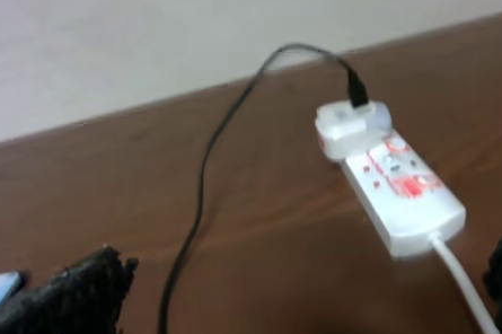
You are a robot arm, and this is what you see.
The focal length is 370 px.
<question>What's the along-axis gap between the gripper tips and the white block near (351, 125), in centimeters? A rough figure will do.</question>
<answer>23 cm forward.</answer>
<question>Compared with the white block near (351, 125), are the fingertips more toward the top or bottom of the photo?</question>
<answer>The fingertips are nearer the bottom of the photo than the white block near (351, 125).</answer>
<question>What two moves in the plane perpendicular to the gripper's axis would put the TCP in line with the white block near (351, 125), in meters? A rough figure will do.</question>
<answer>Go 0.05 m to the right and 0.05 m down.</answer>
